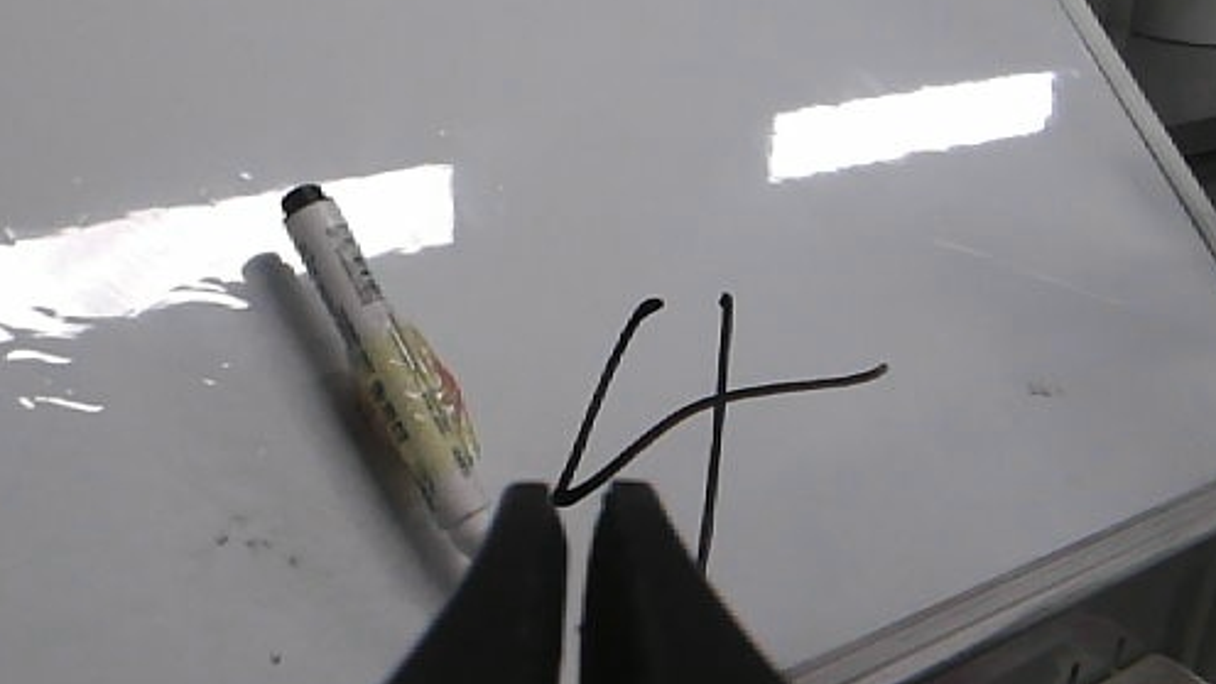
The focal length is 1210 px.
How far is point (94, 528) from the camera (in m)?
0.303
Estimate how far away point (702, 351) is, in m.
0.423
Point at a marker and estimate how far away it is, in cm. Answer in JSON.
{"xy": [415, 403], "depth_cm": 33.4}
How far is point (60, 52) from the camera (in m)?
0.354
